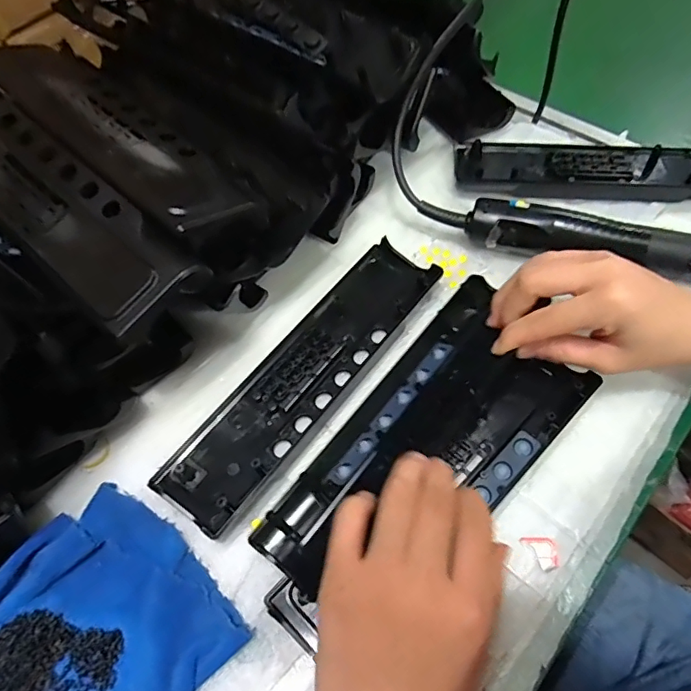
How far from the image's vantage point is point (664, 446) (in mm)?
322

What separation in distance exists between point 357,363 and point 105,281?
0.166 m

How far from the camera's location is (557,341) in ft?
1.037

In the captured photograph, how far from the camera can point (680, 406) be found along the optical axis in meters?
0.335

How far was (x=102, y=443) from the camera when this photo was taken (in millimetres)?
372

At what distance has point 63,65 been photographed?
42.0 cm

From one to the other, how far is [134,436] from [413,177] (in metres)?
0.326

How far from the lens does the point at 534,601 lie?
0.918 feet

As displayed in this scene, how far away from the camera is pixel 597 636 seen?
37.8cm

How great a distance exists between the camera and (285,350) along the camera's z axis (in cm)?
38.6

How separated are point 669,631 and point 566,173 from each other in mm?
403

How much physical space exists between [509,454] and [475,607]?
0.138 m

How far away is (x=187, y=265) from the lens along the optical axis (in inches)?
12.68

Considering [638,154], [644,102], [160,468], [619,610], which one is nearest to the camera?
[160,468]

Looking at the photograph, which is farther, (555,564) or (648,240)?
(648,240)

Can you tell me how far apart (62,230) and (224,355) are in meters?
0.128

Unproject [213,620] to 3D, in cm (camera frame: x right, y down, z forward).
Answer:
(-7.5, 16.0, 29.3)

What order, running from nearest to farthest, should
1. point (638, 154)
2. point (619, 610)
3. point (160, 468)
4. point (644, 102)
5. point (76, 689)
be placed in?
point (76, 689) → point (160, 468) → point (619, 610) → point (638, 154) → point (644, 102)

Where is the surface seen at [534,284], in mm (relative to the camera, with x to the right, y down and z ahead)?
(117, -36, 304)

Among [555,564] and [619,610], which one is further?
[619,610]

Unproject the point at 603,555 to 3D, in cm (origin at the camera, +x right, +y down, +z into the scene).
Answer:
(16.0, 13.0, 29.0)

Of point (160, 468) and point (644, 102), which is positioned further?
point (644, 102)

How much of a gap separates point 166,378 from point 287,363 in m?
0.094
